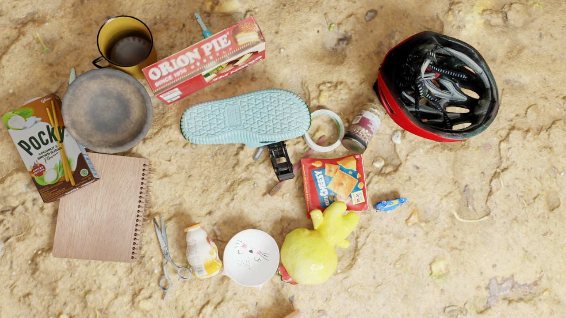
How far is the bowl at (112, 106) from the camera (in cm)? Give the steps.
Opposite edges: (61, 110), (152, 110)
Physical size: about 17.9 cm
Size in pixels = 152 - 61 = 91 px
Focal length: about 410 px
Distance = focal length * physical size / size in pixels = 410 * 17.9 / 91 = 80.6 cm
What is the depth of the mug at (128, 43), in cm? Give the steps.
Opposite edges: (92, 61), (156, 60)
Physical size: about 12.8 cm
Size in pixels = sqrt((156 - 92)^2 + (61 - 60)^2) = 64 px
Distance = focal length * physical size / size in pixels = 410 * 12.8 / 64 = 82.0 cm
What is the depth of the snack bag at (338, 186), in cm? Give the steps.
Opposite edges: (304, 190), (366, 183)
Physical size: about 13.7 cm
Size in pixels = sqrt((366 - 304)^2 + (190 - 183)^2) = 62 px
Distance = focal length * physical size / size in pixels = 410 * 13.7 / 62 = 90.6 cm
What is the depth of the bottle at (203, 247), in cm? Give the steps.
Opposite edges: (192, 224), (210, 276)
Physical size: about 11.1 cm
Size in pixels = sqrt((210 - 192)^2 + (276 - 224)^2) = 55 px
Distance = focal length * physical size / size in pixels = 410 * 11.1 / 55 = 82.7 cm
